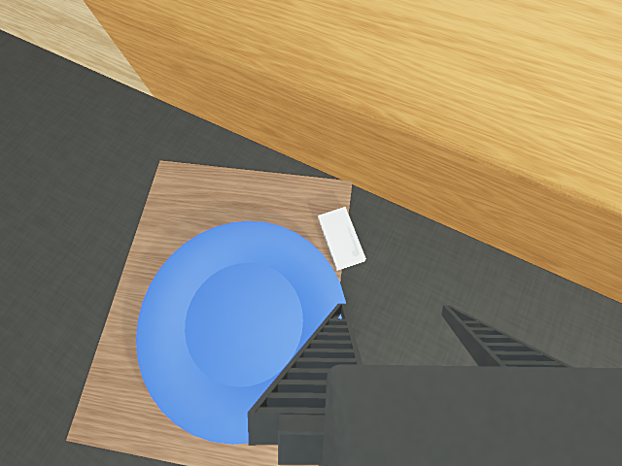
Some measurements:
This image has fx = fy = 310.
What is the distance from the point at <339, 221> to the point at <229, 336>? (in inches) 8.2
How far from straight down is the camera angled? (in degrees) 18
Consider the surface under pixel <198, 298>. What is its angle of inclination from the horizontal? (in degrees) 1
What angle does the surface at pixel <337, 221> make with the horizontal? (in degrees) 0
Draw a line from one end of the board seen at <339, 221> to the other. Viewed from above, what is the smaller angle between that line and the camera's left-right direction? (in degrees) 72
